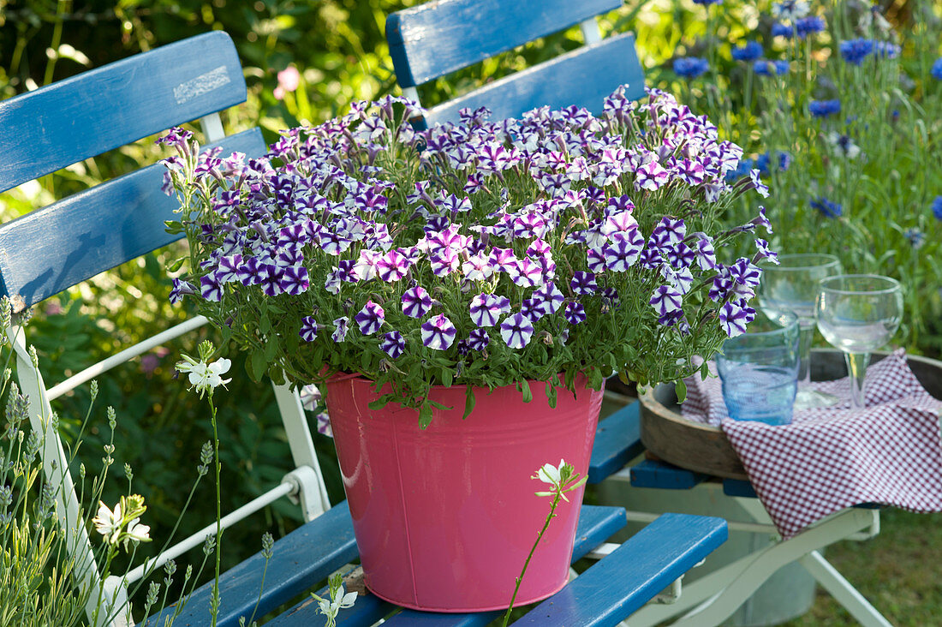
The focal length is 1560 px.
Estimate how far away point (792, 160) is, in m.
2.290
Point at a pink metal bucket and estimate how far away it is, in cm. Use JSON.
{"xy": [461, 492], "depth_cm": 134.3}
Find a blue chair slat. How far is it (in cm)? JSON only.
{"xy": [547, 80], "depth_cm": 191.9}
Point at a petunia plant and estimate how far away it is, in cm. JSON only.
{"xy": [471, 248], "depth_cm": 124.1}
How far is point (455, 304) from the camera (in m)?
1.248
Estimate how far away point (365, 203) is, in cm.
131.1
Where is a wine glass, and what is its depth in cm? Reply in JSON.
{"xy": [800, 301], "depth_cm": 187.6}
